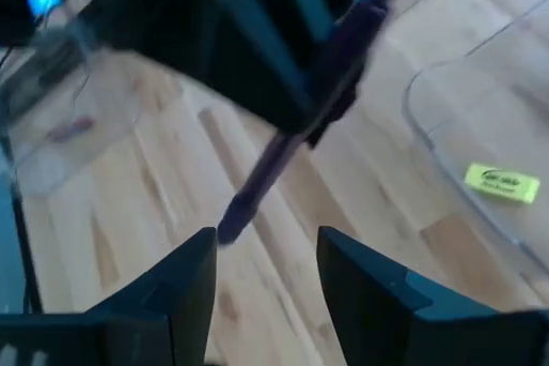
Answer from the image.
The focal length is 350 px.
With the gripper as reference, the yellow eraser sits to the right.
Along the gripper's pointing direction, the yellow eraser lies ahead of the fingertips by 167 mm.
